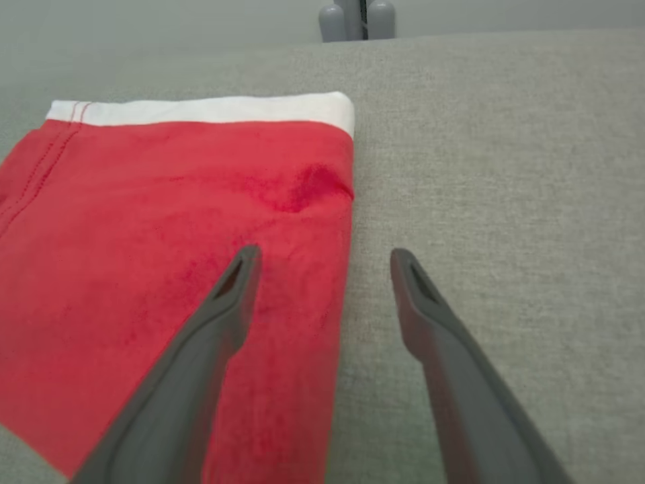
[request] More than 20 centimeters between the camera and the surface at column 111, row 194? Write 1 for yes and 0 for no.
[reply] 0
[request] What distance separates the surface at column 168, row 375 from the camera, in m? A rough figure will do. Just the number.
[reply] 0.07
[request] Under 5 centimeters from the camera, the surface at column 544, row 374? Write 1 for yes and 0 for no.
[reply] 0
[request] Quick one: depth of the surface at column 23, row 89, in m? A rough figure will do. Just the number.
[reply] 0.30
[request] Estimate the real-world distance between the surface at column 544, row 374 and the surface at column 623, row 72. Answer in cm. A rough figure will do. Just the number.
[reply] 18
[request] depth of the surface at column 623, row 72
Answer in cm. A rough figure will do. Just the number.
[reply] 17
